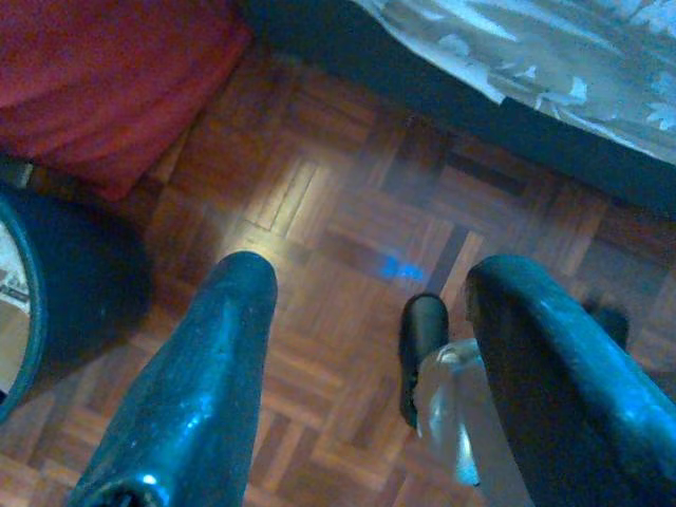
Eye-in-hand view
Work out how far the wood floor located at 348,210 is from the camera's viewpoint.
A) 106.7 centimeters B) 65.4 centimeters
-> B)
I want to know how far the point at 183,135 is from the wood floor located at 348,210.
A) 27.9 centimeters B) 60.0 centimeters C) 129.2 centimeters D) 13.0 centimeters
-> A)
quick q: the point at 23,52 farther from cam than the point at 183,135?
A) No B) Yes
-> A)
